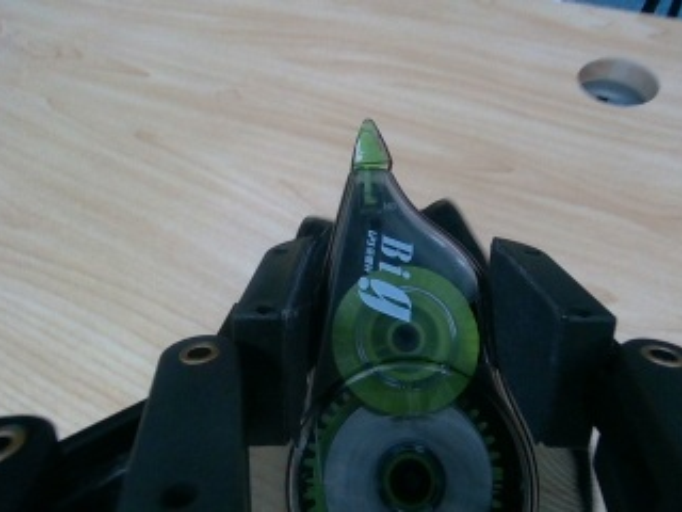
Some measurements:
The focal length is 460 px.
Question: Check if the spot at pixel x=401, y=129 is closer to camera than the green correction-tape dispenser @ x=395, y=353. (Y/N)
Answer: N.

